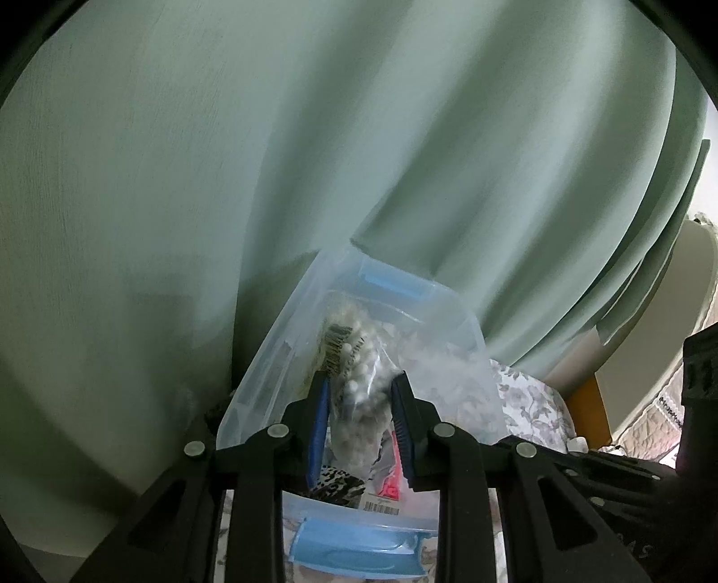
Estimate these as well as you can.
Question: Distance of pixel x=160, y=112 from the lens? Report lengths in cm.
Answer: 11.6

Question: I want the depth gap: how far behind pixel x=300, y=517 is pixel x=392, y=297? Report lengths in cm.
Answer: 26.1

Question: As seen in the photo, which lies farther from the camera: pixel x=286, y=508 or pixel x=253, y=469?
Answer: pixel x=286, y=508

Question: If I'm looking through this camera, how far away is pixel x=229, y=419? Report lengths in cm.
Answer: 13.8

Question: Is pixel x=204, y=359 in excess of 19 cm from the lens?
Answer: yep

Question: Judging from the image, how far is pixel x=160, y=112 from pixel x=253, y=469? Report lengths in cm.
Answer: 21.5

Question: How far is it from pixel x=204, y=359 over to pixel x=286, y=508? Report lengths in cm.
Answer: 29.2

